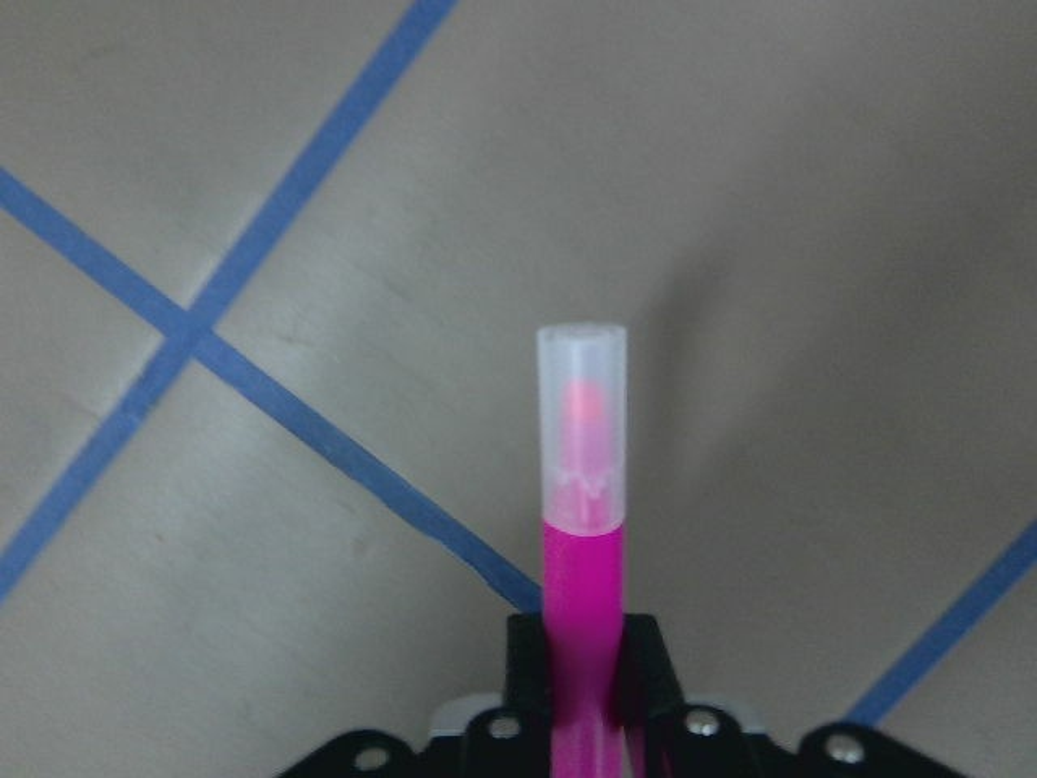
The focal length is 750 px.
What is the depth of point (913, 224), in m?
0.214
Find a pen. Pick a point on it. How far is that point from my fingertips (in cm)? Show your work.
Where the fingertips would meet: at (581, 661), depth ≈ 16.0 cm
Pen: at (580, 357), depth ≈ 13.7 cm
Ahead = object depth - fingertip depth = 13.7 - 16.0 = -2.3 cm
Right of the fingertips ≈ -0.2 cm
Down from the fingertips ≈ -6.4 cm
Straight-line distance = √(ahead² + right² + down²) = √((-2.3)² + (-0.2)² + (-6.4)²) = 6.8 cm
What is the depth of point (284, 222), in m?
0.221
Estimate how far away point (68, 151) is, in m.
0.221
